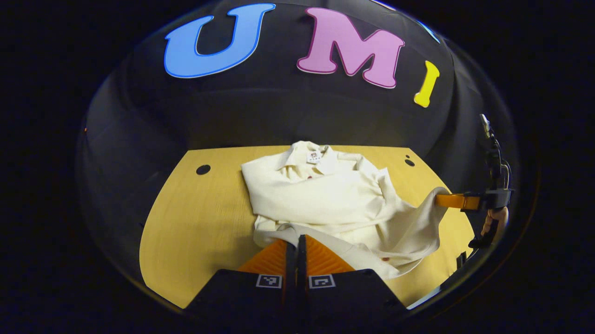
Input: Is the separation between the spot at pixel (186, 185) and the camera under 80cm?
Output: Yes
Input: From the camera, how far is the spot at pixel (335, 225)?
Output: 28.8cm
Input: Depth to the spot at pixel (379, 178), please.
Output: 36.0cm
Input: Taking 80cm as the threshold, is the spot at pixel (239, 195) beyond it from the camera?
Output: No
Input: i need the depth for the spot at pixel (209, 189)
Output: 37.3cm
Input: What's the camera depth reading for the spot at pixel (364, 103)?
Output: 43.1cm
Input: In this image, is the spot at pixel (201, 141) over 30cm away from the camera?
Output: Yes
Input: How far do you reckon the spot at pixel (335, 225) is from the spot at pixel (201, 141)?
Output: 57.1cm
